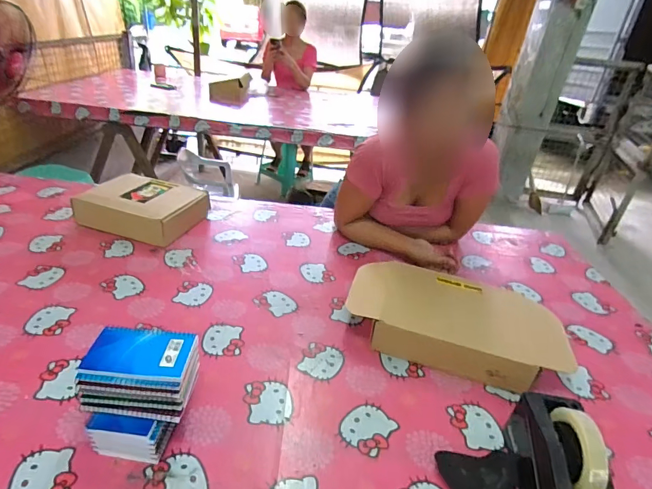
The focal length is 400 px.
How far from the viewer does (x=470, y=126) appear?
0.877m

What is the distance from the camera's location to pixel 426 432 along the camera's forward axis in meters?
0.610

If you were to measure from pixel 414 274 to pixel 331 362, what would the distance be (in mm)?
264

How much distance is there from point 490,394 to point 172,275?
2.171 feet

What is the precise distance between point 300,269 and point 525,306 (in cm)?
46.6

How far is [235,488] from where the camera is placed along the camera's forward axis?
50.2 cm

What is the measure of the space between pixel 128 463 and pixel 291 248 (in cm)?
60.9

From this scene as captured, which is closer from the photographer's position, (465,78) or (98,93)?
(465,78)

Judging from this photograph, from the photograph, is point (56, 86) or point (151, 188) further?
point (56, 86)

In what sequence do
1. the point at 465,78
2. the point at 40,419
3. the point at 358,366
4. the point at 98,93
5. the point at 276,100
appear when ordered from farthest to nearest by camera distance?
the point at 276,100 → the point at 98,93 → the point at 465,78 → the point at 358,366 → the point at 40,419

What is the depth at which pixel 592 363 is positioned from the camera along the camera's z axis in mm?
797

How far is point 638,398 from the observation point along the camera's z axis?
2.382 feet

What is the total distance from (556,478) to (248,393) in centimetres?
41.7

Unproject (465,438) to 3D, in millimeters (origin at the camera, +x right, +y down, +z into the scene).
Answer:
(205, 289, 614)

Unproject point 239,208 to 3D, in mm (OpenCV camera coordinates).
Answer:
(-267, -110, 1203)

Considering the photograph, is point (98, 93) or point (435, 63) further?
point (98, 93)

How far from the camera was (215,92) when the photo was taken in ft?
7.855

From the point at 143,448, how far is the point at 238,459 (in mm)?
126

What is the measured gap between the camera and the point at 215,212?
1152mm

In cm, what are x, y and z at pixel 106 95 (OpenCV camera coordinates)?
(-130.9, -88.3, 228.6)

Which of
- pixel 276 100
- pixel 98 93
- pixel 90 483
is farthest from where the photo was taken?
pixel 276 100

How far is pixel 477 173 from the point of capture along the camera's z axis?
0.950 meters

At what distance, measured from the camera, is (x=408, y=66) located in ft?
2.697
